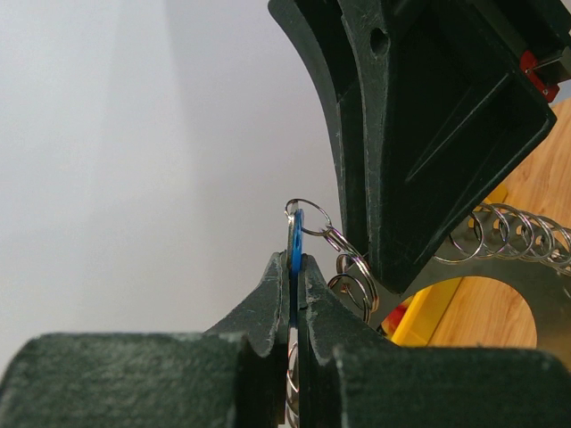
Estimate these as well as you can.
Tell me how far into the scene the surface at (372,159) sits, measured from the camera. about 125 mm
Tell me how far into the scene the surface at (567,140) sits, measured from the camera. about 591 mm
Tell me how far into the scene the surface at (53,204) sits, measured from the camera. about 671 mm
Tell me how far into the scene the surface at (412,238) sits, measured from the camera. about 126 mm
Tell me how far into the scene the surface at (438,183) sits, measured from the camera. about 128 mm
